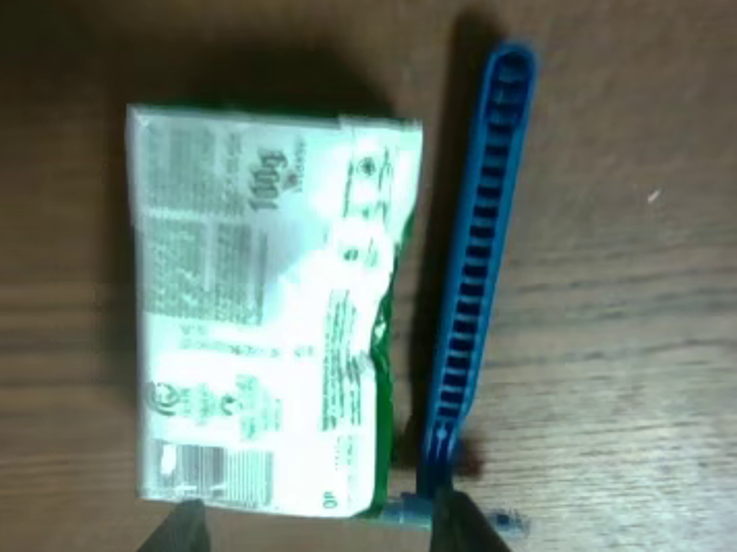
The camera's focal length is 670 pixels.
Input: What's the additional depth of pixel (593, 350) compared with pixel (131, 172)?
(A) 7 cm
(B) 3 cm
(C) 4 cm
(D) 12 cm
Output: C
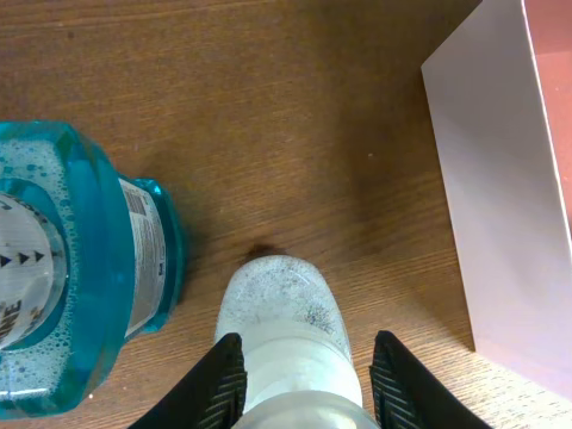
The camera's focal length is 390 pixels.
Input: What's the additional depth of pixel (426, 304) compared with pixel (504, 300)?
(A) 8 cm
(B) 4 cm
(C) 2 cm
(D) 16 cm
Output: B
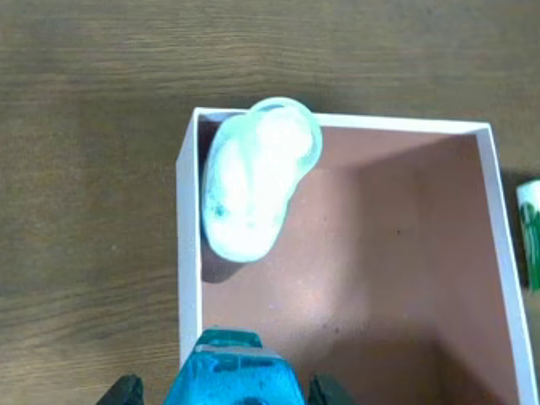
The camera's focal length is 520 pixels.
Input: What's the additional depth of pixel (359, 176) compared with pixel (29, 242)?
(A) 4 cm
(B) 8 cm
(C) 1 cm
(D) 2 cm
Output: B
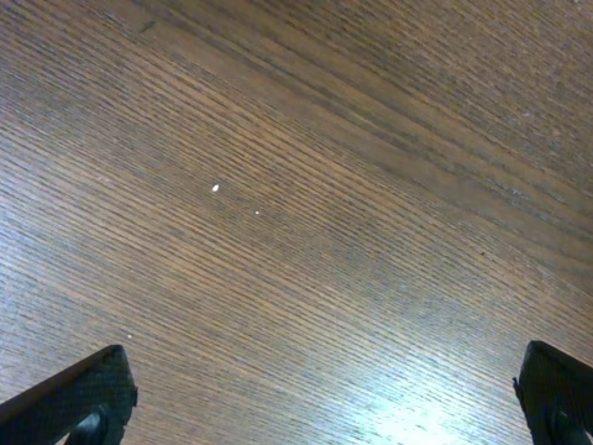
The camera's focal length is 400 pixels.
Input: What's the additional depth of pixel (209, 347) compared with pixel (56, 68)?
Output: 2 cm
